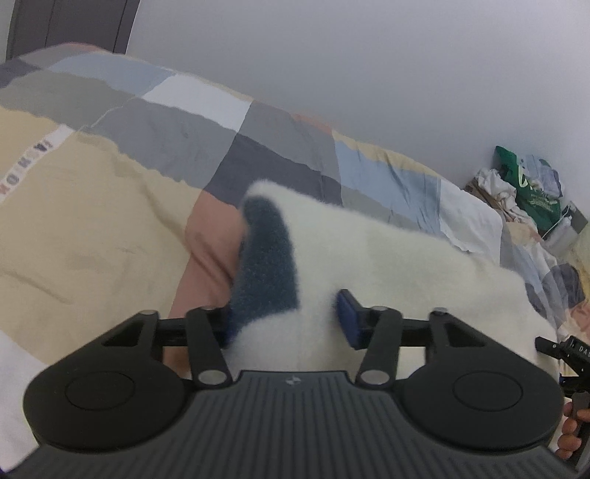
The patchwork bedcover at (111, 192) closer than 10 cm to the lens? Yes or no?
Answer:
no
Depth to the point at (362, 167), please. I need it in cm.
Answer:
about 49.9 cm
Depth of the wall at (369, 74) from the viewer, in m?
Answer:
about 0.898 m
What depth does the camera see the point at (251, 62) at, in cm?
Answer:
about 88.2 cm
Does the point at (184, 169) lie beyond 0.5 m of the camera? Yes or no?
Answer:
no
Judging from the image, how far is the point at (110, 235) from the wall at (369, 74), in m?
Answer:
about 1.024 m
